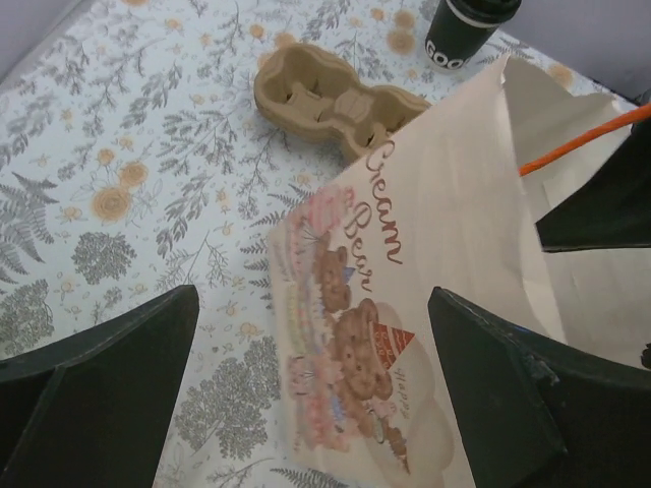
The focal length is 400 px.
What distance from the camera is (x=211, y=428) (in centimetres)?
38.6

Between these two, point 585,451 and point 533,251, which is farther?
point 533,251

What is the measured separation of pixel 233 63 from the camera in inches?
19.73

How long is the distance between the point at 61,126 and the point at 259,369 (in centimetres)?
35.3

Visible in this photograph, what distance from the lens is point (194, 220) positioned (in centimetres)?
44.0

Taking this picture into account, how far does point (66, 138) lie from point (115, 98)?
0.073 metres

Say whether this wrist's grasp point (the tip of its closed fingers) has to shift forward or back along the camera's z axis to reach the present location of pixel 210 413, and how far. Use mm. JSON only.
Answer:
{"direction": "forward", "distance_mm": 240}

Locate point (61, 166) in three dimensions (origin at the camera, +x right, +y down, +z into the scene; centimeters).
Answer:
(-28.3, -9.0, 43.7)

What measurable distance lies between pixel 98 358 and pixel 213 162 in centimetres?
40.6

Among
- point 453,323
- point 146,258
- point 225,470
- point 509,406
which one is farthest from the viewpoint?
point 146,258

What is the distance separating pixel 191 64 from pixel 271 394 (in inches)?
15.86

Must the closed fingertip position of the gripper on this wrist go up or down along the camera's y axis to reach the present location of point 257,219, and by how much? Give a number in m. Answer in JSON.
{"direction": "up", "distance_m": 0.050}

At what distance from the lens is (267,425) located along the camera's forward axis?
39.3 cm

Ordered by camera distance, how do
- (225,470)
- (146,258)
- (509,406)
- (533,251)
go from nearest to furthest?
(509,406) → (533,251) → (225,470) → (146,258)

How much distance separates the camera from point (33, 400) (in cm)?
6.3

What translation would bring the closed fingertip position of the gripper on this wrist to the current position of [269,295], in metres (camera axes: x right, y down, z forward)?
(-0.051, 0.033, 0.279)

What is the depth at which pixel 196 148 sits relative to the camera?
1.521 feet

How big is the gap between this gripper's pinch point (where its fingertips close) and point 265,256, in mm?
296

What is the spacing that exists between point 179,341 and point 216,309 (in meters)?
0.295

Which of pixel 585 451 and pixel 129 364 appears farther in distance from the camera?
pixel 129 364

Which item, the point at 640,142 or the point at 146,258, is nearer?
the point at 640,142

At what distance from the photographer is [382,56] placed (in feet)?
1.759

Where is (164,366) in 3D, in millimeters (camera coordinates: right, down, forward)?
(-45, 35, 118)

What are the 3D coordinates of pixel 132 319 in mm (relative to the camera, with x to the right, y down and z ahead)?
(-48, 19, 104)

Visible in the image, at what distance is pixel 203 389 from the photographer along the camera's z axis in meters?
0.395

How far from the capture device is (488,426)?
0.326 feet

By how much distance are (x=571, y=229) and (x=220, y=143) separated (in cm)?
39.9
